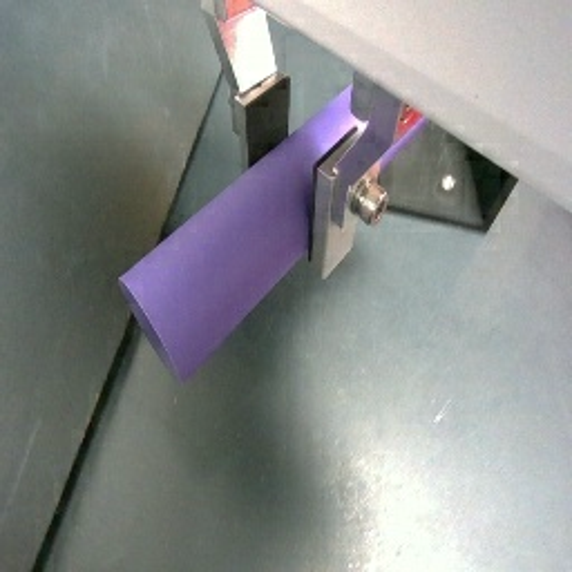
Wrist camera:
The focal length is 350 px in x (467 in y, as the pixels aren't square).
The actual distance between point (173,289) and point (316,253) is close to 2.4 inches.
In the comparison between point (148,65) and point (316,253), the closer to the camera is point (316,253).
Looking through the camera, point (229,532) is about 6.1 inches away.
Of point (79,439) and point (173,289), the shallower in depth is point (173,289).
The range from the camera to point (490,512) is 6.6 inches.
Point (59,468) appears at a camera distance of 5.8 inches.
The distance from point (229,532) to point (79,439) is 2.9 inches.
